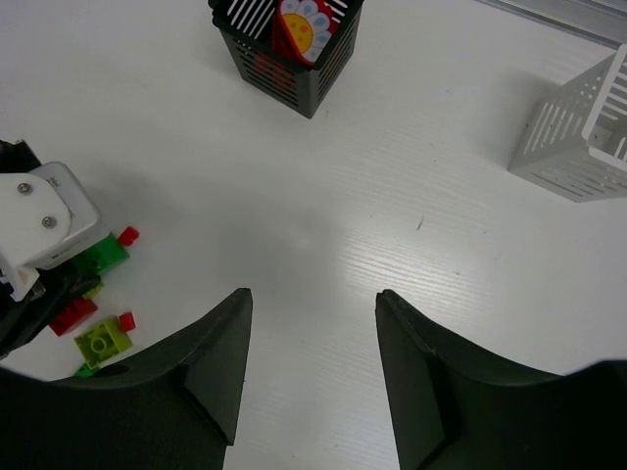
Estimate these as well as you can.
**Determine if the end effector, advanced 3 centimeters along its pointing direction, would still be short of the green brick at (105, 340). Answer yes or no.**
Yes.

**Forward gap along the approach axis between gripper tips and the black bin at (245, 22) in centimeters? Digits only.**
23.4

**Can you confirm the jaws are lined up with the black bin to within 2.2 centimeters? Answer yes or no.**
No.

